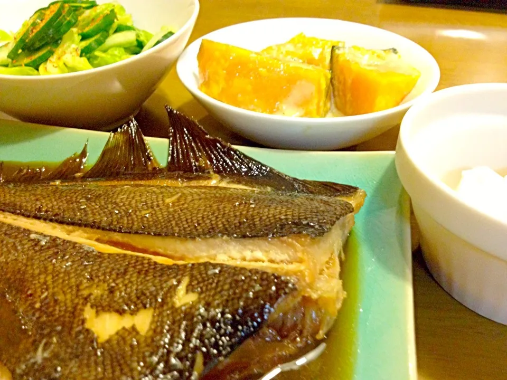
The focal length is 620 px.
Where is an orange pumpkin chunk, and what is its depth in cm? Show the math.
Pixel: (262, 82)
Endpoints: (198, 63), (328, 98)
Span in pixels = sqrt((328 - 198)^2 + (98 - 63)^2) = 135 px
Real span ≈ 6.8 cm
Distance from the camera = focal length * real span / span in pixels = 620 * 6.8 / 135 = 31.2 cm
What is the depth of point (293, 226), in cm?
23.9
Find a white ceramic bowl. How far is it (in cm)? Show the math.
Pixel: (307, 125)
Endpoints: (180, 79), (436, 85)
Span in pixels = sqrt((436 - 180)^2 + (85 - 79)^2) = 256 px
Real span ≈ 12.9 cm
Distance from the camera = focal length * real span / span in pixels = 620 * 12.9 / 256 = 31.2 cm
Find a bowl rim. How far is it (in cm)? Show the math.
Pixel: (313, 121)
Endpoints: (178, 72), (438, 81)
Span in pixels = sqrt((438 - 178)^2 + (81 - 72)^2) = 260 px
Real span ≈ 12.7 cm
Distance from the camera = focal length * real span / span in pixels = 620 * 12.7 / 260 = 30.3 cm
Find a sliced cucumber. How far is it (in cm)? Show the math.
Pixel: (56, 29)
Endpoints: (30, 49), (75, 12)
Span in pixels = sqrt((75 - 30)^2 + (49 - 12)^2) = 58 px
Real span ≈ 3.2 cm
Distance from the camera = focal length * real span / span in pixels = 620 * 3.2 / 58 = 34.2 cm
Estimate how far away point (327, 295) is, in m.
0.233
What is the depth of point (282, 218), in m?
0.242
